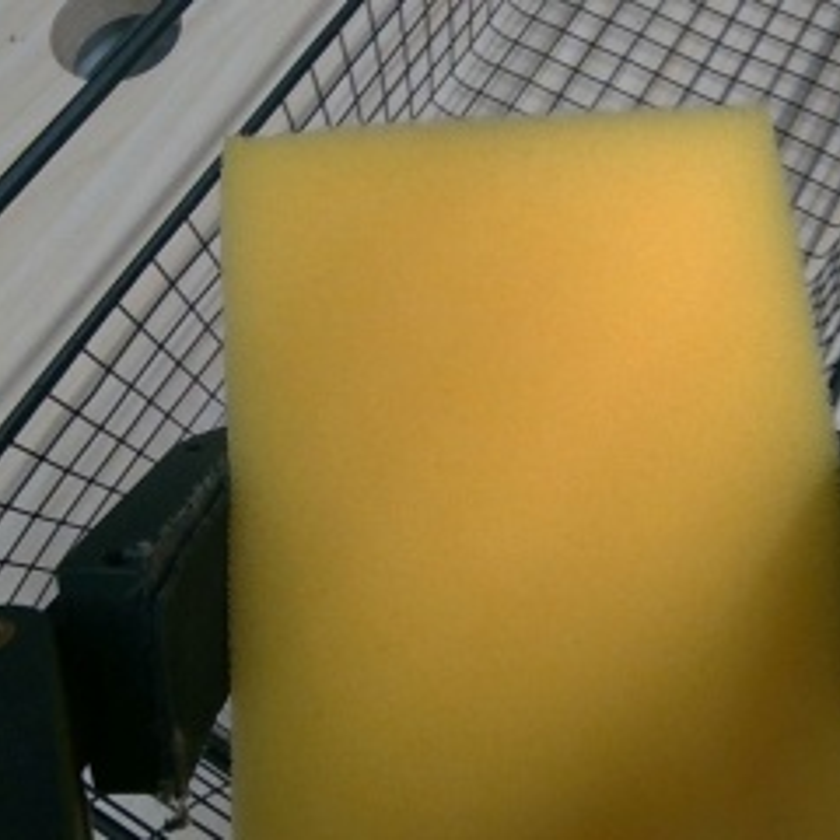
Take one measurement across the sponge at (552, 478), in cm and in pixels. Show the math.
Actual size ≈ 6.6 cm
Opposite edges: (232, 484), (837, 473)
Size in pixels = √((837 − 232)² + (484 − 473)²) = 605 px
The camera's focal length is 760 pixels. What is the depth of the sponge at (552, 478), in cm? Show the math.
Distance = focal length × actual size ÷ size in pixels = 760 × 6.6 ÷ 605 = 8.3 cm
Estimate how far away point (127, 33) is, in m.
0.293
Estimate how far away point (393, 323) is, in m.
0.084
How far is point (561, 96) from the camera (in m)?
0.273
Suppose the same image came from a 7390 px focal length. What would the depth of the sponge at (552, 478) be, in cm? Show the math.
Distance = focal length × actual size ÷ size in pixels = 7390 × 6.6 ÷ 605 = 80.6 cm
